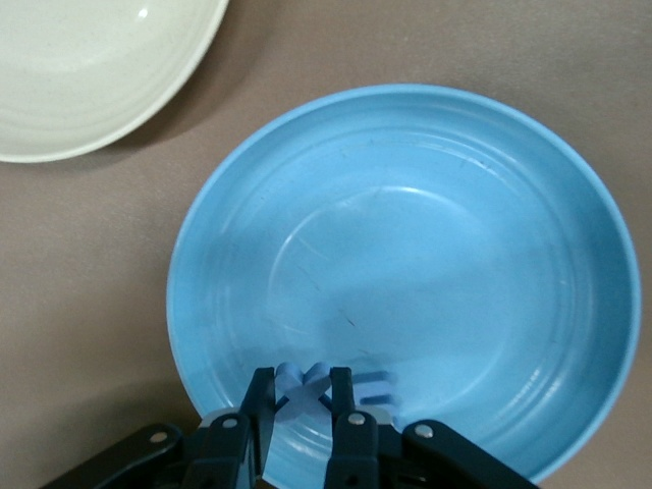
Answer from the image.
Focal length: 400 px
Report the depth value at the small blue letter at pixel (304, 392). About 15.4 cm
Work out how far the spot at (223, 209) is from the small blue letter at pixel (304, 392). About 8.5 cm
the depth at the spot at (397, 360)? About 19.5 cm
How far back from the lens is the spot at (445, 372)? About 19.4 cm
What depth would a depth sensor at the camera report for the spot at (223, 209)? About 17.5 cm
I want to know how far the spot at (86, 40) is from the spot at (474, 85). About 17.2 cm
